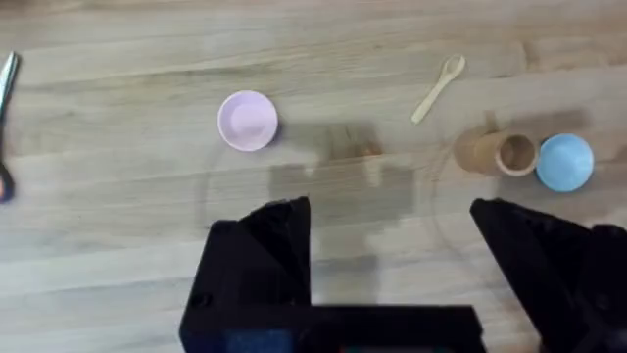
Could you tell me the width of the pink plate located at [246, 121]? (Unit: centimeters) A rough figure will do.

8 centimeters

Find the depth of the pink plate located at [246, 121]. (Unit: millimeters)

475 millimeters

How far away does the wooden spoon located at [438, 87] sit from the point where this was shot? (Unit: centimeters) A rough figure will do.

49 centimeters

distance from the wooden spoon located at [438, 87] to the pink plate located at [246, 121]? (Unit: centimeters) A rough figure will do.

26 centimeters

